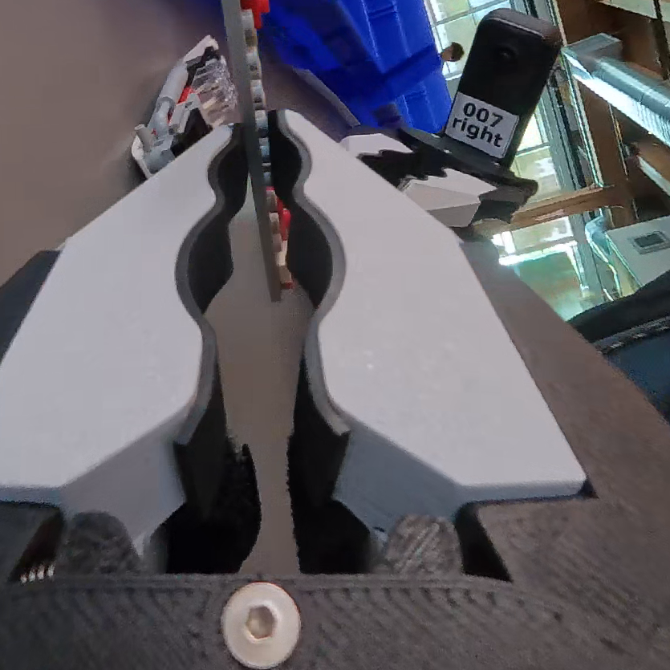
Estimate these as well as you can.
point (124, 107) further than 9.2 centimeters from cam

Yes

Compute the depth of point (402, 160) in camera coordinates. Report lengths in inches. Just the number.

13.1

